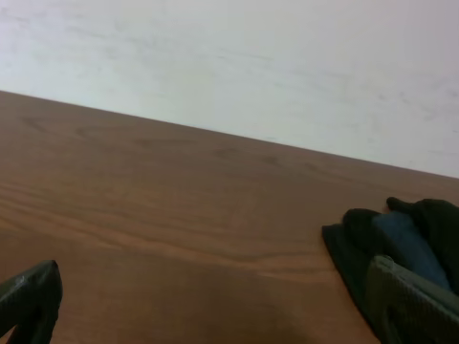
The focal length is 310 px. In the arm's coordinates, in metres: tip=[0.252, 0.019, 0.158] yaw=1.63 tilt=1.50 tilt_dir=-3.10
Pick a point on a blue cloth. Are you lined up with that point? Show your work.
Blue cloth: at (395, 224)
Spot straight below the gripper: below the picture
Gap right in the picture ≈ 0.261 m
Gap up in the picture ≈ 0.252 m
Picture right, in the arm's axes = (cos(yaw), sin(yaw)) = (cos(1.63), sin(1.63)) = (-0.059, 0.998)
Picture up, in the arm's axes = (-sin(yaw), cos(yaw)) = (-0.998, -0.059)
Move = gap right × picture right + gap up × picture up = 0.261 × (-0.059, 0.998) + 0.252 × (-0.998, -0.059) = (-0.267, 0.246) m
New position = tip + move = (0.252, 0.019) + (-0.267, 0.246) = (-0.015, 0.265) m
Length of the move = √((-0.267)² + 0.246²) = 0.363 m
Lined up (within 0.02 m)? 0.363 ≥ 0.02, so no
